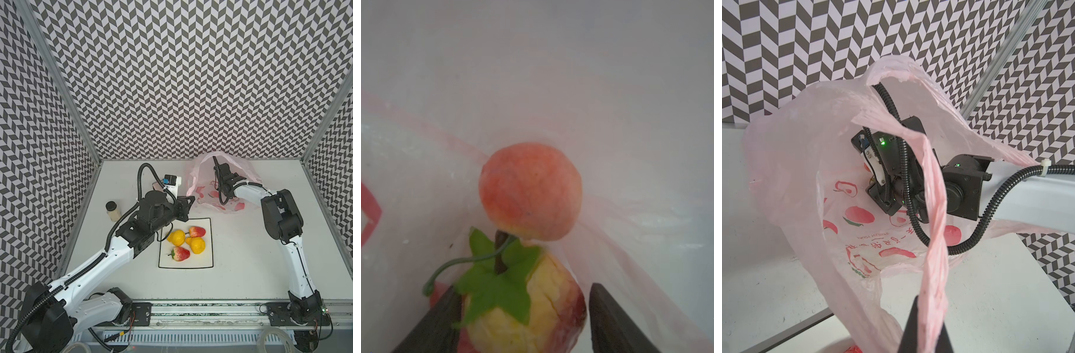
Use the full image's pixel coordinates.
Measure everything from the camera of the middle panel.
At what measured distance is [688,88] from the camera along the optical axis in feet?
0.649

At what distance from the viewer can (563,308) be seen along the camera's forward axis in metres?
0.079

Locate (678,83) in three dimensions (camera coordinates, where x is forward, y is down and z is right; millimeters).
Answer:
(195, -77, 122)

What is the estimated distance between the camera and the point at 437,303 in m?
0.069

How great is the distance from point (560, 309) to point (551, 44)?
0.167 meters

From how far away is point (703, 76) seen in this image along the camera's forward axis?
7.70 inches

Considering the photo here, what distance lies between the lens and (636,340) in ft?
0.212

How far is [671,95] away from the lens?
199 millimetres

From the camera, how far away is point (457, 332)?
7.5cm

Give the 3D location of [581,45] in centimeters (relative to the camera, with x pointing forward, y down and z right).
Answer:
(17.1, -10.1, 3.5)

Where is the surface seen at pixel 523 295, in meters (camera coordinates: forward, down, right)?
(0.076, 0.043, -0.006)

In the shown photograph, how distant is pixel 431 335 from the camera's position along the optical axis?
0.058 meters

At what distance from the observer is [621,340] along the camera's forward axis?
0.067 m
